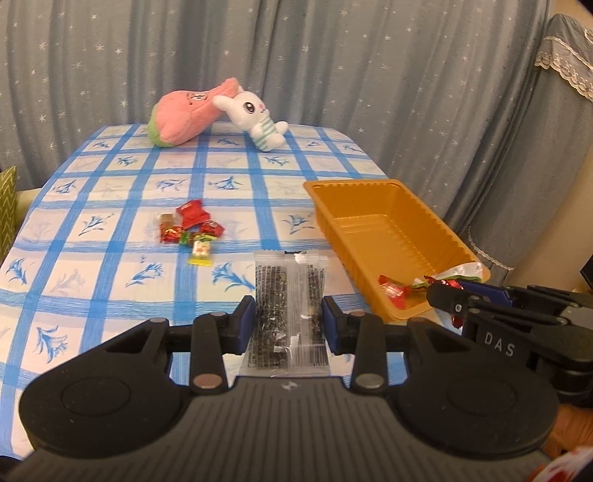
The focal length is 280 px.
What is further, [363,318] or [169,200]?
[169,200]

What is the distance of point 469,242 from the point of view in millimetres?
1210

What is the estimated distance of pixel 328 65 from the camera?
780 mm

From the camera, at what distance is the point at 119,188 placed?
448 mm

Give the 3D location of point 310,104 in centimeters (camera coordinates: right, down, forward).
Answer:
(7.3, -44.2, 86.3)

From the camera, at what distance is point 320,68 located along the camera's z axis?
0.784 metres

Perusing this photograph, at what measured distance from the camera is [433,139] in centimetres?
103.5

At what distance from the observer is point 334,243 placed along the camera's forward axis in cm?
39.8

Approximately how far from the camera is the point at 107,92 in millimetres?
638

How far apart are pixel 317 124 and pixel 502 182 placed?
2.978 feet

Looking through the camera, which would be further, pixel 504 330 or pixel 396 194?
pixel 396 194

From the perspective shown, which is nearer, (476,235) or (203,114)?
(203,114)

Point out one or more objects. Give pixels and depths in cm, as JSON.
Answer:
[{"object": "orange tray", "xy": [371, 185], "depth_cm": 47.9}]

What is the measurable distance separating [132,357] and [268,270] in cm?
9.9

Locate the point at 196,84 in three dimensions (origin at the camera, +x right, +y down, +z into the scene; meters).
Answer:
(-0.302, -0.492, 0.778)

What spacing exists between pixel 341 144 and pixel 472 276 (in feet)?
1.897

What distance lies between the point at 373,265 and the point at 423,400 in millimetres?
369

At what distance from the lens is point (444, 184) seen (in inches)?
44.19
